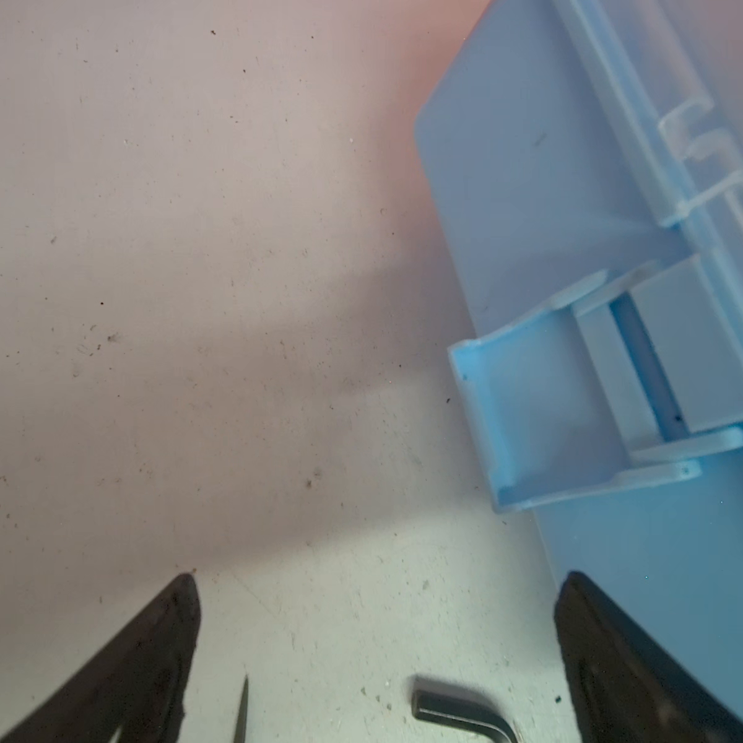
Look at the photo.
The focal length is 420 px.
If this photo were mirrored left to right, would the part of the case at column 517, row 192 end up on the right half?
Answer: No.
With a gradient filter shading the upper part of the frame, which of the hex key at column 465, row 717 or the latch at column 517, row 411 receives heavier shading?
Answer: The latch.
